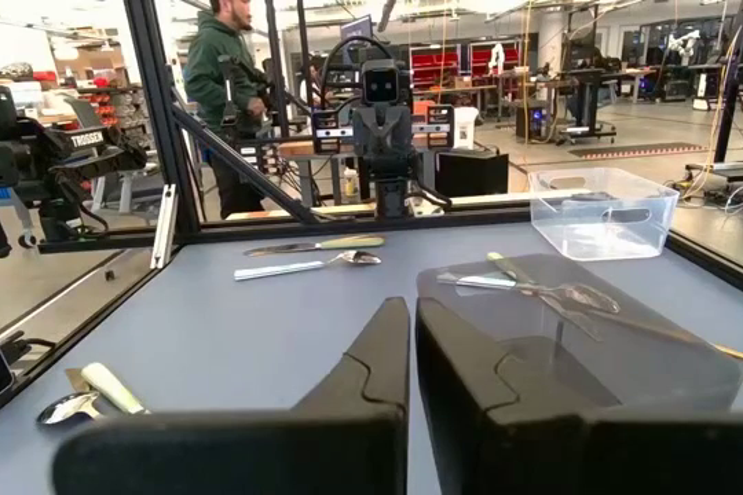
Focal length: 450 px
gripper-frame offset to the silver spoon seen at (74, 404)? 9.8 in left, 7.8 in down, 7.9 in forward
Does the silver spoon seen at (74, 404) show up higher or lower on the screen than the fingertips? lower
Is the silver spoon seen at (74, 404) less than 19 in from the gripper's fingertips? yes
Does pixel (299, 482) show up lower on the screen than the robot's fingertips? yes
